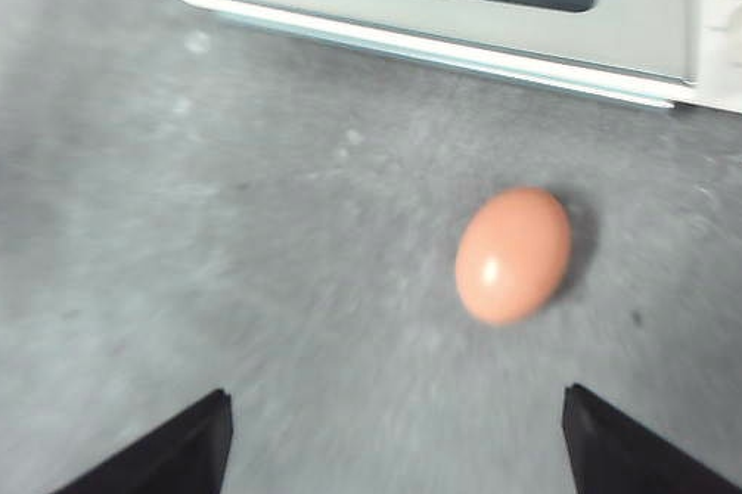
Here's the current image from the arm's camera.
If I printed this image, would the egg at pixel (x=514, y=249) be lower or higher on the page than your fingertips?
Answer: higher
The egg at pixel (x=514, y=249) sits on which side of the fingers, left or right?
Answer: right
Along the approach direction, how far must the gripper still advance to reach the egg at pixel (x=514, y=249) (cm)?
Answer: about 14 cm
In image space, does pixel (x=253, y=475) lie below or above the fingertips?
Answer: below
